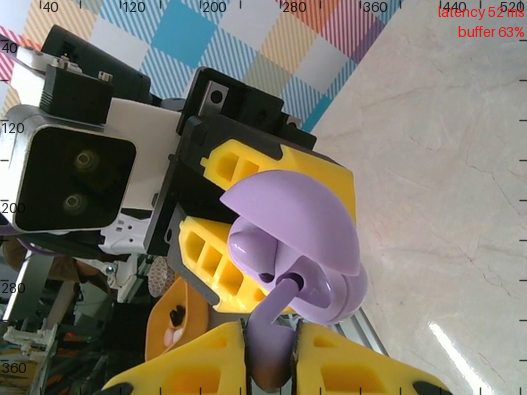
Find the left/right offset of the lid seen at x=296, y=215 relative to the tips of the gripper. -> right 6mm
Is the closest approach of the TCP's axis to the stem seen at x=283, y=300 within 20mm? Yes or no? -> yes
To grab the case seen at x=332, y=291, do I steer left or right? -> right
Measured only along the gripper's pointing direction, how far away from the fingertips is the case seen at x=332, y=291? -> 12mm
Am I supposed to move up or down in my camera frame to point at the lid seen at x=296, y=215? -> up
